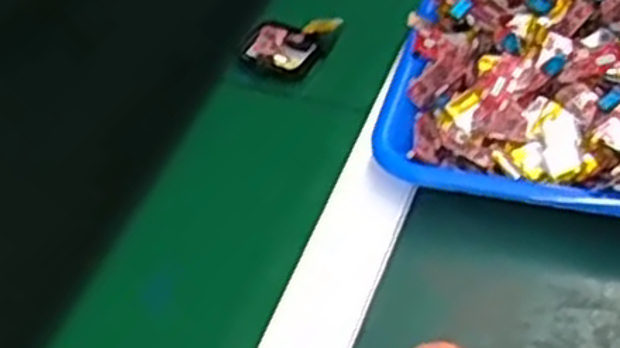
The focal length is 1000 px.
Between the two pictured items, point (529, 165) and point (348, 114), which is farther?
point (348, 114)

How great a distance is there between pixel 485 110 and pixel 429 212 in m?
0.06

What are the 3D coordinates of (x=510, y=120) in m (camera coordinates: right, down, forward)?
(0.103, -0.028, 0.506)

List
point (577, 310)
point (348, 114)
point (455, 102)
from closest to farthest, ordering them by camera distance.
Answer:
point (577, 310), point (455, 102), point (348, 114)

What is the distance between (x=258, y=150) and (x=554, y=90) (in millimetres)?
165

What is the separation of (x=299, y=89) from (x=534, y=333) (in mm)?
208

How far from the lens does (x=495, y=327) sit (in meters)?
0.48

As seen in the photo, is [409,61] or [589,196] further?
[409,61]

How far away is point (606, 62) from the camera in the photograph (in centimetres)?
51.8

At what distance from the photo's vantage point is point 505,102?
1.681ft

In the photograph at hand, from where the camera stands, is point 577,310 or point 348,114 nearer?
point 577,310

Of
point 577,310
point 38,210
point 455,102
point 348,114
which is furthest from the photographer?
point 38,210

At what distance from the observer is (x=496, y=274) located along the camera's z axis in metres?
0.49

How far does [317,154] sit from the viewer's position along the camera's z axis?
567 millimetres

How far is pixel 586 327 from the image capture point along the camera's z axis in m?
0.46

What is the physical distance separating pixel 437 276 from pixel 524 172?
68 millimetres

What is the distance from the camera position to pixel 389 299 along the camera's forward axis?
1.609 feet

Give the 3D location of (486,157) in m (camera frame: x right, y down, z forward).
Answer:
(0.090, -0.009, 0.502)

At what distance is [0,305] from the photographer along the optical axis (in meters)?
0.92

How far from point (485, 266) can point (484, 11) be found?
6.05 inches

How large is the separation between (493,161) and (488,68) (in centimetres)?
5.5

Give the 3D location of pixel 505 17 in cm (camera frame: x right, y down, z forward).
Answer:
(10.9, -8.8, 55.5)

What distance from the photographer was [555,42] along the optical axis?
52.8cm
